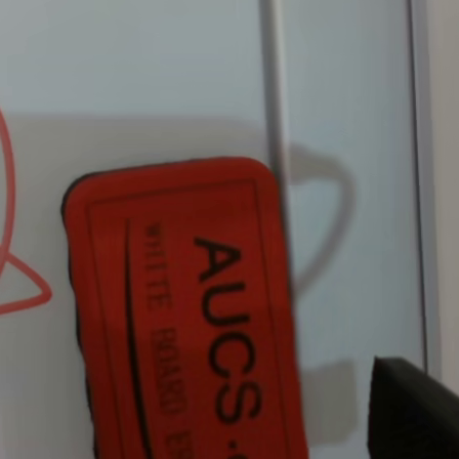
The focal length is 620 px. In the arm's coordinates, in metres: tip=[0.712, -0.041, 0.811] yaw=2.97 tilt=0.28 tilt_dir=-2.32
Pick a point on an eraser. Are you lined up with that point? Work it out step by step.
Eraser: pixel (178, 254)
Spot straight below the gripper: (139, 321)
Gap right in the picture ≈ 0.011 m
Gap up in the picture ≈ 0.018 m
Picture right, in the arm's axes = (cos(yaw), sin(yaw)) = (cos(2.97), sin(2.97)) = (-0.985, 0.171)
Picture up, in the arm's axes = (-sin(yaw), cos(yaw)) = (-0.171, -0.985)
Move = gap right × picture right + gap up × picture up = 0.011 × (-0.985, 0.171) + 0.018 × (-0.171, -0.985) = (-0.014, -0.016) m
Goal = tip + move = (0.712, -0.041) + (-0.014, -0.016) = (0.698, -0.057) m
Distance to move = √((-0.014)² + (-0.016)²) = 0.021 m
Lined up (within 0.02 m)? 0.021 ≥ 0.02, so no
